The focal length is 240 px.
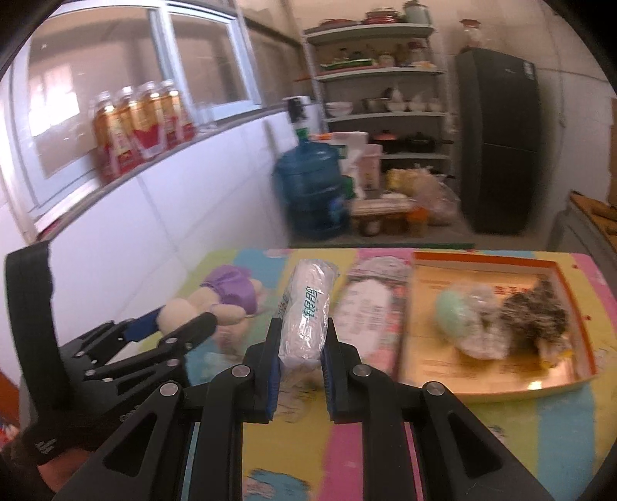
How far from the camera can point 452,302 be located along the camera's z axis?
0.245 meters

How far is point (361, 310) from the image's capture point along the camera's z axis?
254 mm

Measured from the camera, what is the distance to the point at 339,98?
1.693 meters

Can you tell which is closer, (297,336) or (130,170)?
(297,336)

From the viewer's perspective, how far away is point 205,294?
18.4cm

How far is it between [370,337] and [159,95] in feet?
2.015

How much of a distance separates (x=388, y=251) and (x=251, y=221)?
502 millimetres

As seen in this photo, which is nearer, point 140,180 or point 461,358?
point 461,358

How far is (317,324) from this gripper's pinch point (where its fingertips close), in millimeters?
29

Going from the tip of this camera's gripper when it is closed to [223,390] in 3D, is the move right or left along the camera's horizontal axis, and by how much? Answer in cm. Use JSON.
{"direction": "left", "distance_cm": 2.7}

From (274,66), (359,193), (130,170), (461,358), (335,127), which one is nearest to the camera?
(461,358)

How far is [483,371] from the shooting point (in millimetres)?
198

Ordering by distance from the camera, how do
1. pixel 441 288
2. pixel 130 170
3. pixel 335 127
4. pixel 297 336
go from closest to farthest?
1. pixel 297 336
2. pixel 441 288
3. pixel 130 170
4. pixel 335 127

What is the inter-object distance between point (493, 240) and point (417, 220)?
1234mm

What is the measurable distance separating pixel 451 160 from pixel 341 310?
1838mm

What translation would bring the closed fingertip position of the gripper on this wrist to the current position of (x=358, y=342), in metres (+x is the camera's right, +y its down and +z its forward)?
(0.054, 0.042, 0.095)

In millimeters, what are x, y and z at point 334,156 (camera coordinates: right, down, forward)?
(121, -416, 855)

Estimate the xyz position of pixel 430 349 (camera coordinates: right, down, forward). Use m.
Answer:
(0.153, 0.105, 0.246)

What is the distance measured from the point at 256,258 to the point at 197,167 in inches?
11.42

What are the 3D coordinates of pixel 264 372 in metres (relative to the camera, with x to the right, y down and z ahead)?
(-0.015, 0.040, 0.081)

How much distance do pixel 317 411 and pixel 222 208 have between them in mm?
569

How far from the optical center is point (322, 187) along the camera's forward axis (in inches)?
35.52

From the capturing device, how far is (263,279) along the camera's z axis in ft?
1.411

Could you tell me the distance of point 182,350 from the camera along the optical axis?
128 mm

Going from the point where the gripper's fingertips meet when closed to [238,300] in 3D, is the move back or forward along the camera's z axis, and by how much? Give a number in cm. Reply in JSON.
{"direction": "forward", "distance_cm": 6.0}

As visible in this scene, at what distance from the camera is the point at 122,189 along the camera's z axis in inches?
13.05

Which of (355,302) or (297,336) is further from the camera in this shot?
(355,302)
